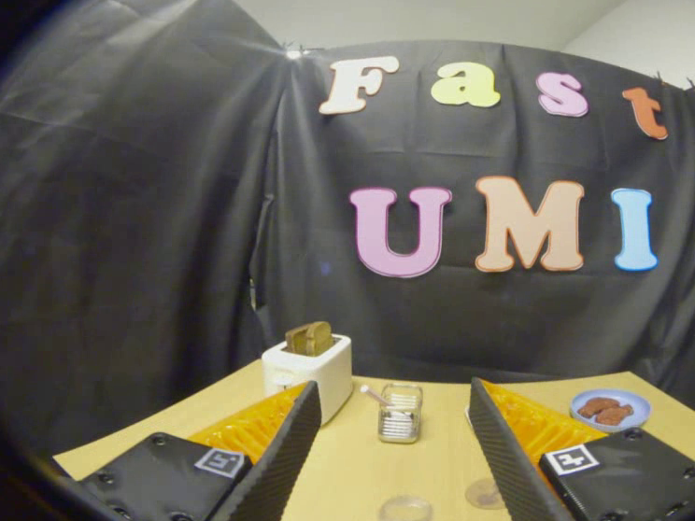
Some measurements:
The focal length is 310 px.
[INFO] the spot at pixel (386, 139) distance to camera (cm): 90.0
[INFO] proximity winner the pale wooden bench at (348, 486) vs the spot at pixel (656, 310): pale wooden bench at (348, 486)
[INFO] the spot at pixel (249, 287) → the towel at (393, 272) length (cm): Towel not found.
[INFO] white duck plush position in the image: Not in frame.
